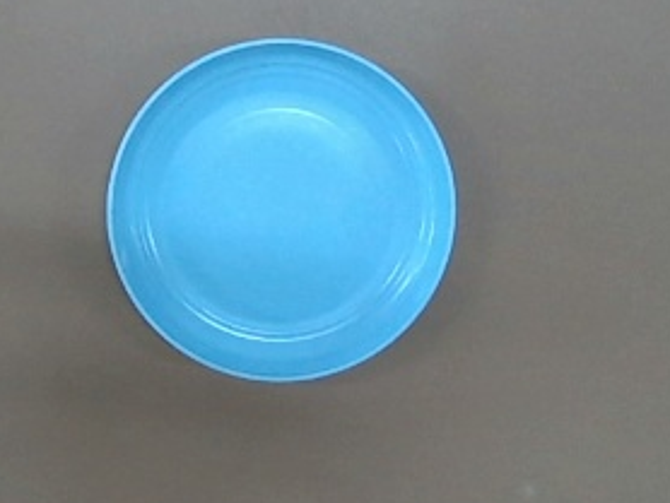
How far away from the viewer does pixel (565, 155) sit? roughly 0.564 m
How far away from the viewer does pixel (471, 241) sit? roughly 0.569 m
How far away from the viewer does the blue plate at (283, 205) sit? roughly 0.545 m
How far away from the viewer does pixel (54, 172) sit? roughly 0.531 m
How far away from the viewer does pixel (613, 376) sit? roughly 0.598 m
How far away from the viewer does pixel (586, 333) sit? roughly 0.590 m
